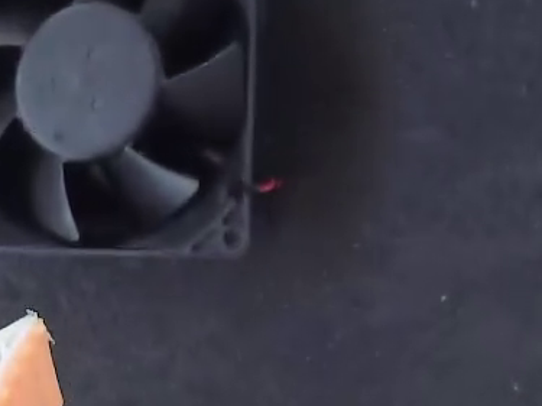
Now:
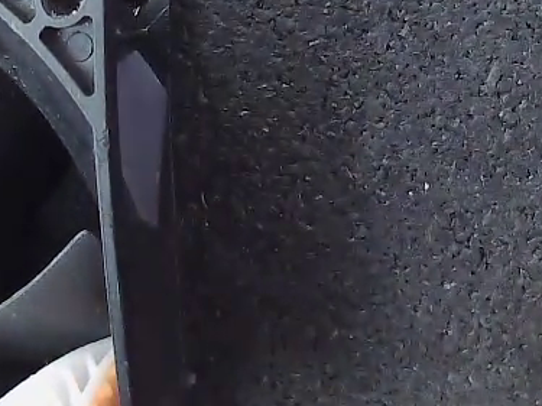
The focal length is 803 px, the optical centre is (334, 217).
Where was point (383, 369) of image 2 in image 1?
[367, 138]
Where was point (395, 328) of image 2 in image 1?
[372, 114]
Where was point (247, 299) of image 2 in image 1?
[297, 102]
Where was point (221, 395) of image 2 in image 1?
[281, 159]
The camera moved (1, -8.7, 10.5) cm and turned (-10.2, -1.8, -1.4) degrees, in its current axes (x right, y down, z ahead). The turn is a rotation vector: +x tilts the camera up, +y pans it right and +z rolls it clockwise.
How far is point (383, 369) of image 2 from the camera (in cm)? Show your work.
Match in image 1: (367, 138)
Lens distortion: small
Without the rotation = (367, 138) rotated by (10.2, 1.8, 1.4) degrees = (398, -10)
Disparity in y = -10 − 369 = -379 px
Pixels from centre = -10 − 217 = -227 px
Depth = (focal length × move down − pixels from centre × move ahead) / disparity = (803 × (-8.7) − (-227) × 10.5) / (-379) = (-6986.1 − (-2383.5)) / (-379) = -4602.6 / (-379) = 12.1 cm
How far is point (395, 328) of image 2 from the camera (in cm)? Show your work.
Match in image 1: (372, 114)
Lens distortion: small
Without the rotation = (372, 114) rotated by (10.2, 1.8, 1.4) degrees = (404, -35)
Disparity in y = -35 − 328 = -363 px
Pixels from centre = -35 − 217 = -252 px
Depth = (focal length × move down − pixels from centre × move ahead) / disparity = (803 × (-8.7) − (-252) × 10.5) / (-363) = (-6986.1 − (-2646)) / (-363) = -4340.1 / (-363) = 12.0 cm
